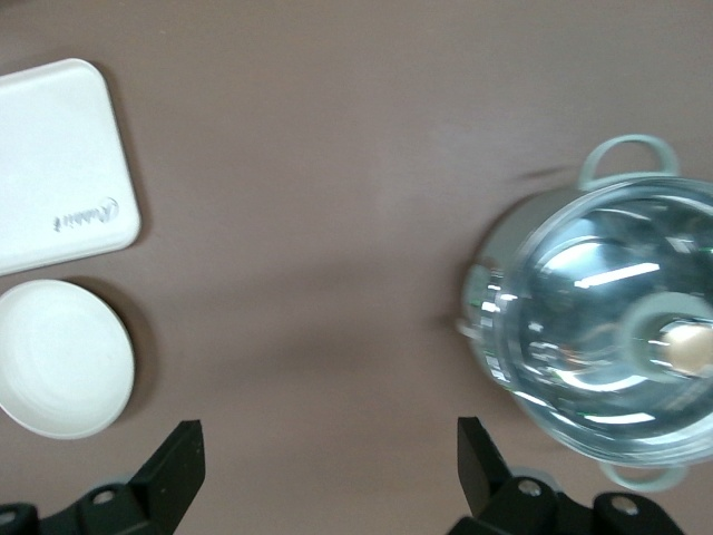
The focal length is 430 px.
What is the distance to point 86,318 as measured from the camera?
529 millimetres

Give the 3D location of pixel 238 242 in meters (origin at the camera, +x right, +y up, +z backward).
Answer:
(-0.141, 0.031, -0.505)

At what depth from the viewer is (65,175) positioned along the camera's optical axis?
507 millimetres

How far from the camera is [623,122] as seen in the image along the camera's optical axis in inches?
17.81

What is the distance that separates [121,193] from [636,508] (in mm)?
553

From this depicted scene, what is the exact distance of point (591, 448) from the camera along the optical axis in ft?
1.193

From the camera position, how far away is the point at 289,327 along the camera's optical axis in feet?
1.684

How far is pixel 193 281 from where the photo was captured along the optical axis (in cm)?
51.6

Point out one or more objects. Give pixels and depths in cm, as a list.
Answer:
- plate (61,359): 54.0 cm

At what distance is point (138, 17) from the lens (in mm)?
481

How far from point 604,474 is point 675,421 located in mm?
160

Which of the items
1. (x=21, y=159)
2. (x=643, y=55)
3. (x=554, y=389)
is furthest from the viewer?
(x=21, y=159)

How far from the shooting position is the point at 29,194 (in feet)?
1.685

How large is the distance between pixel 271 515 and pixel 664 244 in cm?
54.3

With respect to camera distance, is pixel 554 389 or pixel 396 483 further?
pixel 396 483

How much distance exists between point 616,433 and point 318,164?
39.7 cm

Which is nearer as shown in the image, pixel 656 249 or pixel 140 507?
pixel 140 507

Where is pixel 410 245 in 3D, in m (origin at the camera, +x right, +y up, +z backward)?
(0.058, 0.027, -0.489)
